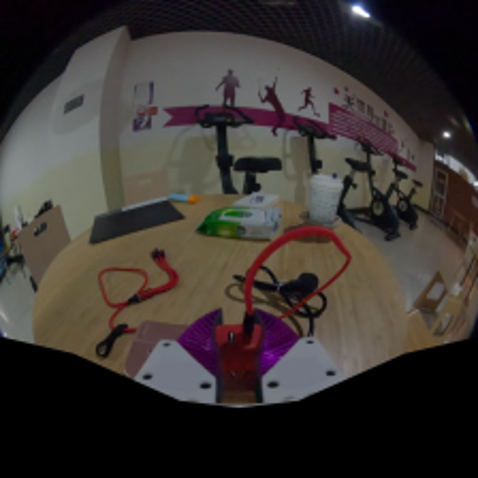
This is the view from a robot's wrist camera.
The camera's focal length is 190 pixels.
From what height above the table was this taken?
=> 0.206 metres.
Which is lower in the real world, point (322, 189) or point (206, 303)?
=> Point (206, 303).
